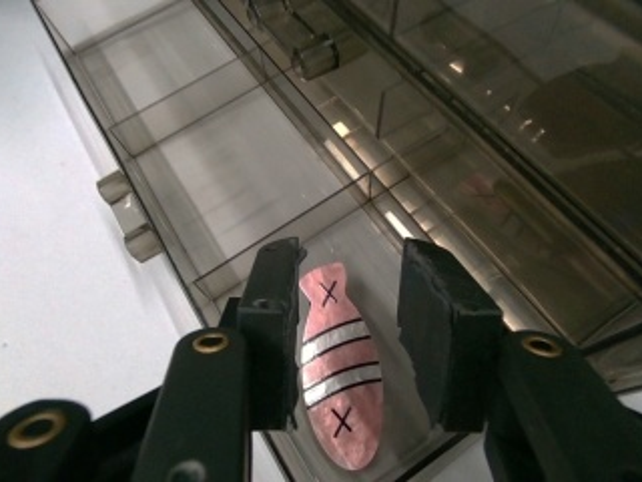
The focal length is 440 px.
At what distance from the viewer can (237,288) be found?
0.471ft

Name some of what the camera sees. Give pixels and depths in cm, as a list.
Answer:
- pink fish-shaped tag (340, 380): 10.0 cm

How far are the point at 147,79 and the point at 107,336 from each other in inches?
4.50

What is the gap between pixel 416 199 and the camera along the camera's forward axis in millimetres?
152

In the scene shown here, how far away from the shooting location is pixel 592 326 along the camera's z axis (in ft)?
0.283

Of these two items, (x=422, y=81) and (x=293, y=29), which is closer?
(x=422, y=81)

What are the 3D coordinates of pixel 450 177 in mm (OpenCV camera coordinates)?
(30, -15, 103)

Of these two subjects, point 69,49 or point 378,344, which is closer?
point 378,344

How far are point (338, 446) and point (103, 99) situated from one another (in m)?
0.171

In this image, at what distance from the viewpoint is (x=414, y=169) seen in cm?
11.5

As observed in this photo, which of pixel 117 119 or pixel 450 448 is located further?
pixel 117 119

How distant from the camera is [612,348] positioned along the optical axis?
84mm

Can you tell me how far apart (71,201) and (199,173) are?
0.168 feet

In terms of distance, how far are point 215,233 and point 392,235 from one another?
0.202 ft

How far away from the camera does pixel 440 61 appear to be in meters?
0.085

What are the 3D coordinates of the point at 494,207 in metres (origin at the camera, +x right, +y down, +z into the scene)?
(0.037, -0.007, 0.094)

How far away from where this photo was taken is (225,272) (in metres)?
0.147

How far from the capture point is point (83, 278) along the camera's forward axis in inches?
5.91
